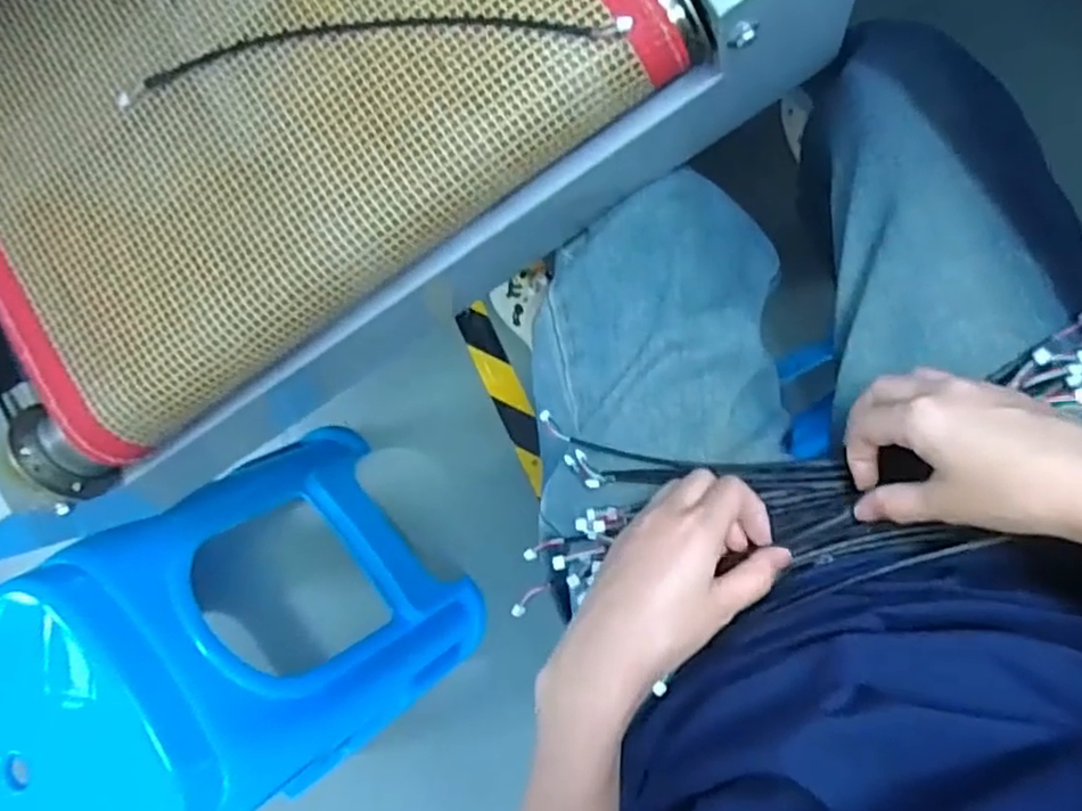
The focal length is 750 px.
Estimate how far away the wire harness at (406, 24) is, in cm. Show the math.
Endpoints: (126, 89), (633, 20)
True size ~ 26.2 cm
Size in the image = sqrt((633 - 126)**2 + (89 - 20)**2) = 512 px
Depth = focal length * true size / size in the image = 750 * 26.2 / 512 = 38.4 cm
